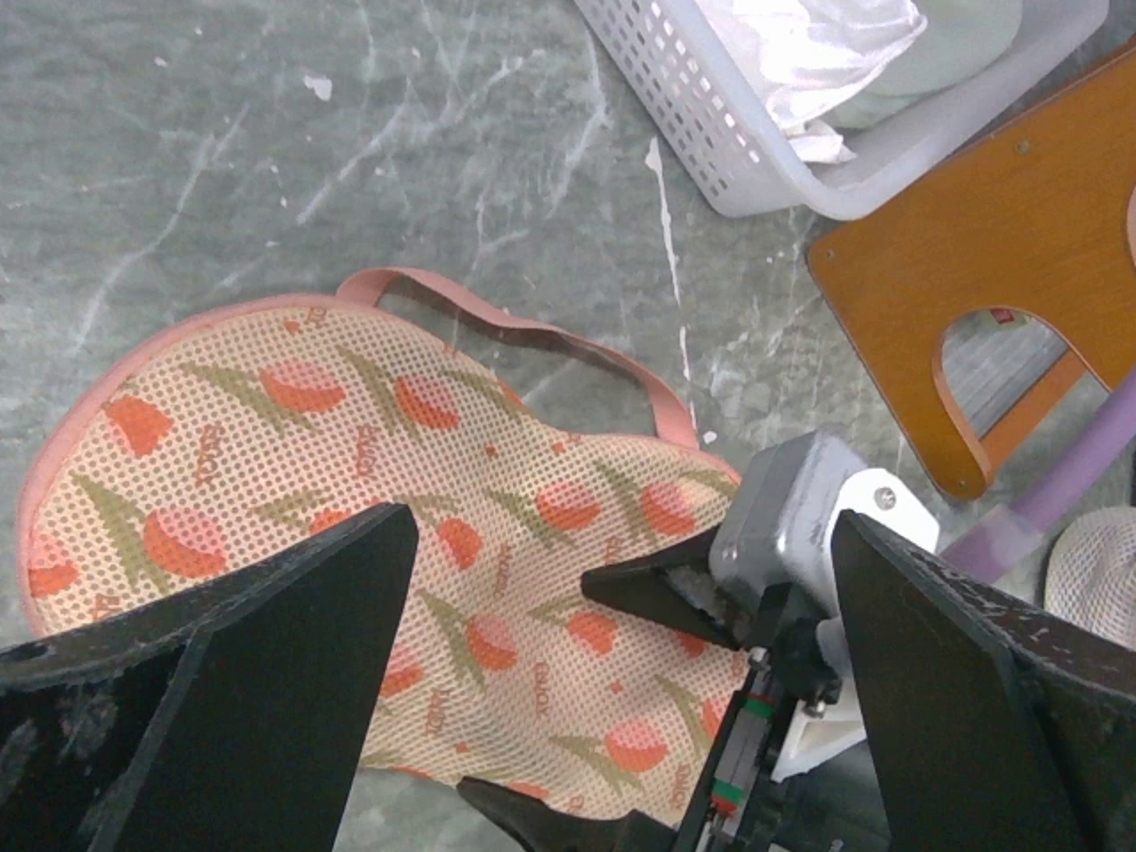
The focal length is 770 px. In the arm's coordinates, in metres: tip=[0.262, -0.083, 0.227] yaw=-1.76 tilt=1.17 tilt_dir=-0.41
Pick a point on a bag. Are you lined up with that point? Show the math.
Bag: at (291, 412)
Spot straight below the gripper: (434, 561)
Gap right in the picture ≈ -0.057 m
Gap up in the picture ≈ 0.051 m
Picture right, in the arm's axes = (cos(yaw), sin(yaw)) = (cos(-1.76), sin(-1.76)) = (-0.188, -0.982)
Picture up, in the arm's axes = (-sin(yaw), cos(yaw)) = (0.982, -0.188)
Move = gap right × picture right + gap up × picture up = -0.057 × (-0.188, -0.982) + 0.051 × (0.982, -0.188) = (0.061, 0.046) m
Goal = tip + move = (0.262, -0.083) + (0.061, 0.046) = (0.323, -0.037) m
Distance to move = √(0.061² + 0.046²) = 0.076 m
Lined up (within 0.02 m)? 0.076 ≥ 0.02, so no
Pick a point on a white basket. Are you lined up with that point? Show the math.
White basket: at (751, 151)
Spot straight below the gripper: (434, 561)
Gap right in the picture ≈ 0.132 m
Gap up in the picture ≈ 0.202 m
Picture right, in the arm's axes = (cos(yaw), sin(yaw)) = (cos(-1.76), sin(-1.76)) = (-0.188, -0.982)
Picture up, in the arm's axes = (-sin(yaw), cos(yaw)) = (0.982, -0.188)
Move = gap right × picture right + gap up × picture up = 0.132 × (-0.188, -0.982) + 0.202 × (0.982, -0.188) = (0.174, -0.168) m
Goal = tip + move = (0.262, -0.083) + (0.174, -0.168) = (0.436, -0.251) m
Distance to move = √(0.174² + (-0.168)²) = 0.242 m
Lined up (within 0.02 m)? 0.242 ≥ 0.02, so no
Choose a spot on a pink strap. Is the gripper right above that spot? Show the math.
Pink strap: at (480, 309)
Spot straight below the gripper: (434, 561)
Gap right in the picture ≈ 0.020 m
Gap up in the picture ≈ 0.122 m
Picture right, in the arm's axes = (cos(yaw), sin(yaw)) = (cos(-1.76), sin(-1.76)) = (-0.188, -0.982)
Picture up, in the arm's axes = (-sin(yaw), cos(yaw)) = (0.982, -0.188)
Move = gap right × picture right + gap up × picture up = 0.020 × (-0.188, -0.982) + 0.122 × (0.982, -0.188) = (0.116, -0.043) m
Goal = tip + move = (0.262, -0.083) + (0.116, -0.043) = (0.378, -0.126) m
Distance to move = √(0.116² + (-0.043)²) = 0.124 m
Lined up (within 0.02 m)? 0.124 ≥ 0.02, so no
